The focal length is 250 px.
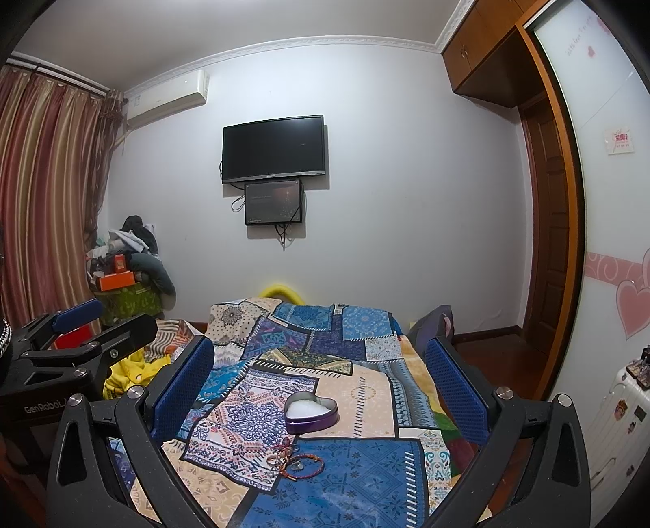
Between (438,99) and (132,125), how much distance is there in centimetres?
268.5

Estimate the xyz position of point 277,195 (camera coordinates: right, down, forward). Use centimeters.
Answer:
(-25.9, -48.4, 158.4)

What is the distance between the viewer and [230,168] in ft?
5.157

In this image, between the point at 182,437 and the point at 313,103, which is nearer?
the point at 182,437

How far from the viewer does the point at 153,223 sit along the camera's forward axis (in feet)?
5.751

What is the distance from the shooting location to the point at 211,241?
1.743m

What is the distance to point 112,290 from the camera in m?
1.341

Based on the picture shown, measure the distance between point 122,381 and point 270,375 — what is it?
1.699ft

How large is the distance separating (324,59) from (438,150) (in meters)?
1.131

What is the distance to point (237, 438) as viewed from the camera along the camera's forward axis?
0.323 m

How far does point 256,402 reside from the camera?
1.505 ft

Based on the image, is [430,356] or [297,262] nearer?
[430,356]

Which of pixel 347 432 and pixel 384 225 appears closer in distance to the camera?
pixel 347 432

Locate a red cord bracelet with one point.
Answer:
[305,466]

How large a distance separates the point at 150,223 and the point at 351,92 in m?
1.900

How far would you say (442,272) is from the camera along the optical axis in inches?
65.59

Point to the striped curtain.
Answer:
(49, 195)

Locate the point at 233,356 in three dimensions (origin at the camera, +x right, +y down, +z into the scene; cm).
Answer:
(-26.4, 27.8, 73.7)

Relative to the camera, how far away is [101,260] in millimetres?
1400
